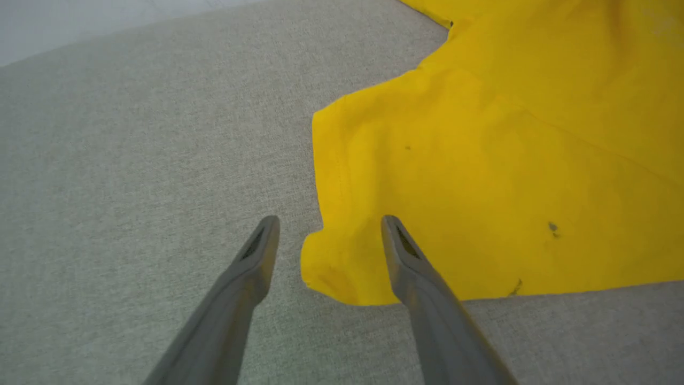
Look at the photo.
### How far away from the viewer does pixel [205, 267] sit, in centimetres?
Roughly 12.8cm.

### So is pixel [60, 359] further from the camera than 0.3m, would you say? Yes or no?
No.

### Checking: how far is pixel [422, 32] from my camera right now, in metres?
Roughly 0.205m.

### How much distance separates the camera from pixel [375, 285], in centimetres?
Roughly 11.8cm.

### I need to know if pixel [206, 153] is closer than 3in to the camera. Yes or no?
No.

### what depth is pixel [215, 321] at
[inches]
Roughly 2.4in.

